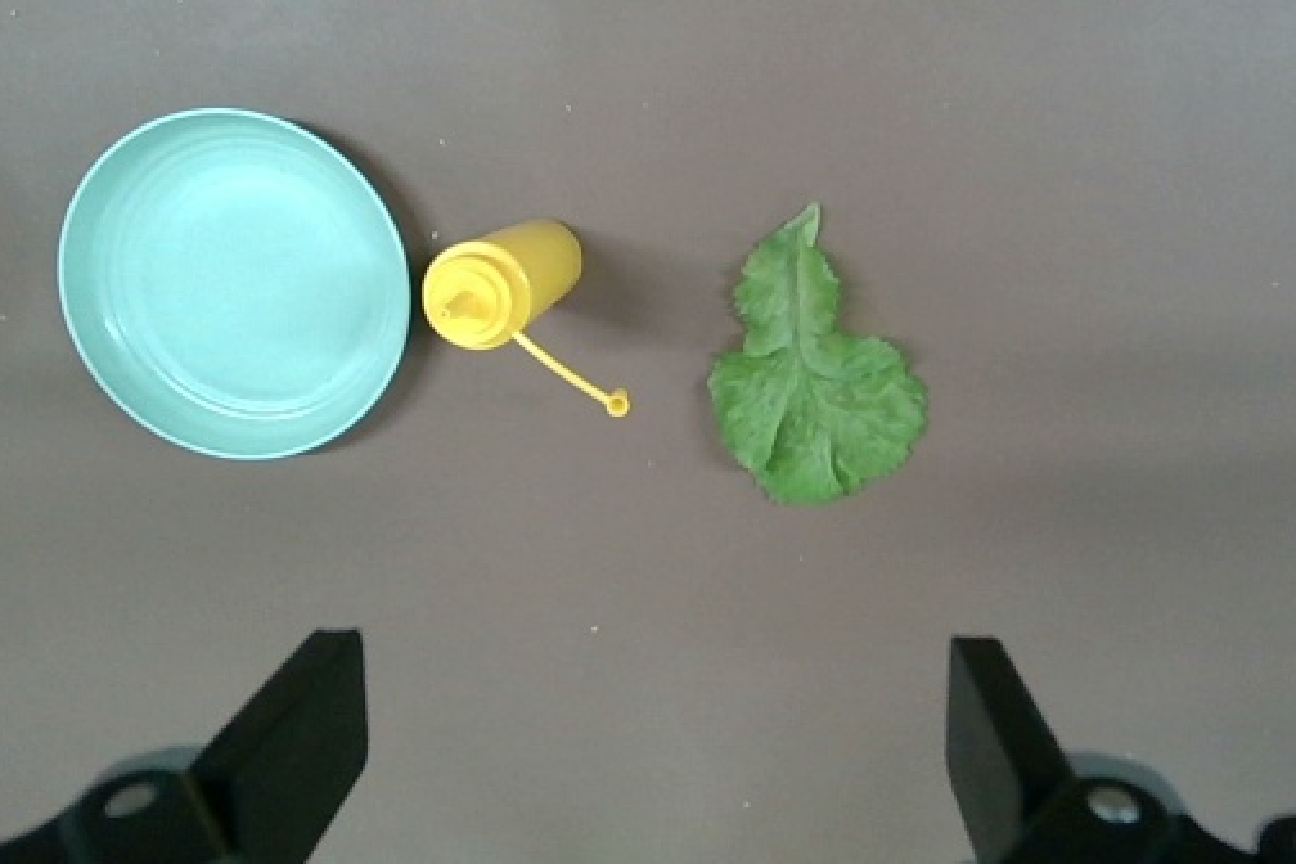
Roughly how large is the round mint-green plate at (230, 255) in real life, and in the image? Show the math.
True size ≈ 19.7 cm
Edge pixels: (104, 154), (362, 413)
Apparent size = √((362 - 104)² + (413 - 154)²) = 366 px
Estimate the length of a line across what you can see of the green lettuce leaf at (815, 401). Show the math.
True size ≈ 13.8 cm
Edge pixels: (744, 277), (862, 481)
Apparent size = √((862 - 744)² + (481 - 277)²) = 236 px
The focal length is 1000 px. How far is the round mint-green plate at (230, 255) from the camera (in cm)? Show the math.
Depth = focal length · true size / apparent size = 1000 · 19.7 / 366 = 53.8 cm
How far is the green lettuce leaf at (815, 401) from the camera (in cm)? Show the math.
Depth = focal length · true size / apparent size = 1000 · 13.8 / 236 = 58.5 cm
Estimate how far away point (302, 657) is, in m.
0.14
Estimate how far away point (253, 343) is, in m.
0.57
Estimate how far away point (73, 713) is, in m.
0.62
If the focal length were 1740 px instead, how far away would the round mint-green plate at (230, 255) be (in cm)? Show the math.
Depth = focal length · true size / apparent size = 1740 · 19.7 / 366 = 93.7 cm
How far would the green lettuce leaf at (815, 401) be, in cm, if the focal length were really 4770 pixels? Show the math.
Depth = focal length · true size / apparent size = 4770 · 13.8 / 236 = 278.9 cm
